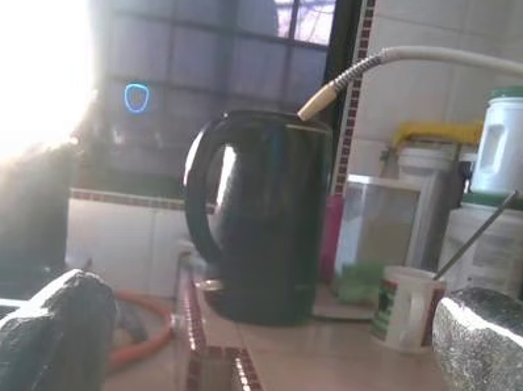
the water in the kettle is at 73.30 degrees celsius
Prompt: the black kettle near <263, 219> how wide
Response: approximately 17.0 cm

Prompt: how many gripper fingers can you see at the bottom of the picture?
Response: two of them

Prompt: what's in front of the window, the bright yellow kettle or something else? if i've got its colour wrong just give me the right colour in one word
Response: black

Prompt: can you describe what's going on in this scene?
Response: it's a kitchen counter by a tiled wall and a window, with a big dark jug-like appliance in the middle. there's a mug with something sticking out of it and some white containers on the right, and a very bright light washes out the upper left. the gripper's fingers show at the bottom corners.

Prompt: How long does the black kettle near <263, 219> measure from end to end?
Response: approximately 25.5 cm

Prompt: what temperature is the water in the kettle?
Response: 73.30 degrees celsius

